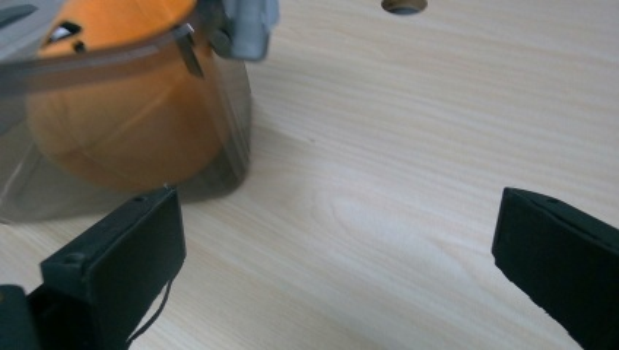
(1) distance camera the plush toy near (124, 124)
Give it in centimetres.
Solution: About 16.1 centimetres
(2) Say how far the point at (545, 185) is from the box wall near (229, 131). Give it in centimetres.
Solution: About 21.3 centimetres
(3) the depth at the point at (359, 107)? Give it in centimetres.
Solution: About 26.8 centimetres
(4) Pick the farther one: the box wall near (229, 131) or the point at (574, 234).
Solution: The box wall near (229, 131)
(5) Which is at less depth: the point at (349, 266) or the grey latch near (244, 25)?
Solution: The grey latch near (244, 25)
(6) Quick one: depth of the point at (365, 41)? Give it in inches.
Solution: About 12.5 inches
